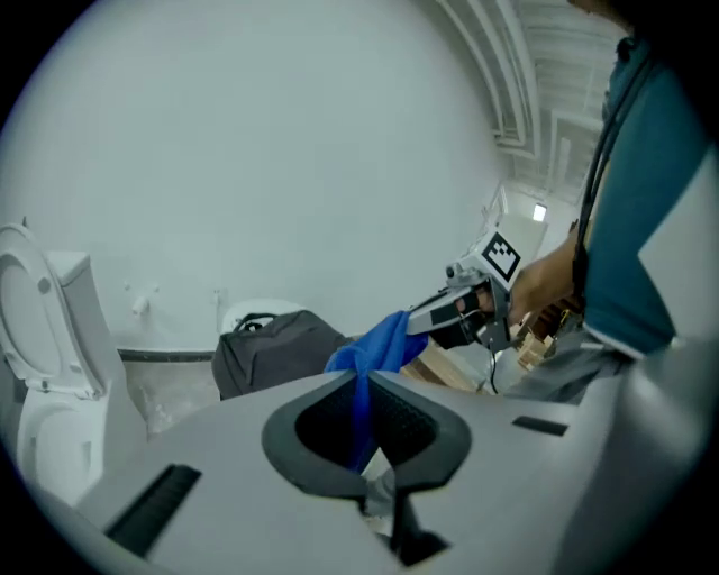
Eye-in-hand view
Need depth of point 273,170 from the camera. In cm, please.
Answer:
56.6 centimeters.
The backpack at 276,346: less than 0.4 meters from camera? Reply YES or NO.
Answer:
YES.
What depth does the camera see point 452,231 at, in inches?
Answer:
59.1 inches.
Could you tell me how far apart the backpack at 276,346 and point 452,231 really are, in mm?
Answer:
1743 millimeters.
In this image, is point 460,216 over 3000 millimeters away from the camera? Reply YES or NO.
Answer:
NO.
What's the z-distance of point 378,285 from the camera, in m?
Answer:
1.258 meters.
